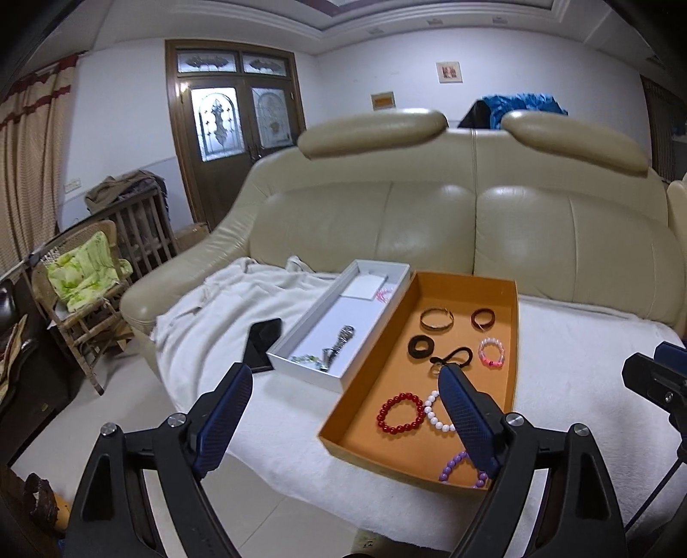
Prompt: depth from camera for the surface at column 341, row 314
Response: The camera is separated from the surface at column 341, row 314 by 0.520 m.

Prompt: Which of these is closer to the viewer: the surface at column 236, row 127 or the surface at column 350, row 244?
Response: Between the surface at column 236, row 127 and the surface at column 350, row 244, the one closer to the camera is the surface at column 350, row 244.

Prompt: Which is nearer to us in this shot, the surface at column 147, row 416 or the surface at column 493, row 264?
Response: Measured from the camera, the closer of the surface at column 147, row 416 and the surface at column 493, row 264 is the surface at column 493, row 264.

